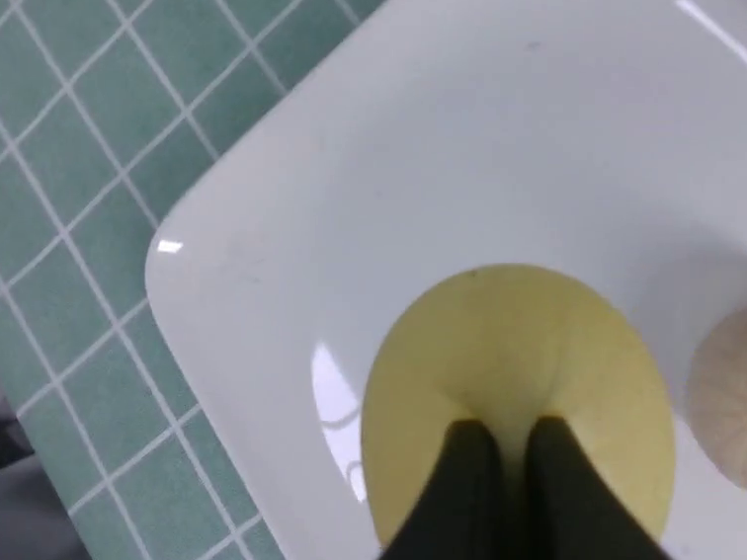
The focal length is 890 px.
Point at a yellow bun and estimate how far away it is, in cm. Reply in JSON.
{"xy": [512, 351], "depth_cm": 12.3}
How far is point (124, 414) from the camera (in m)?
0.370
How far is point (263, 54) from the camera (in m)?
0.359
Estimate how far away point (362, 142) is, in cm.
32.8
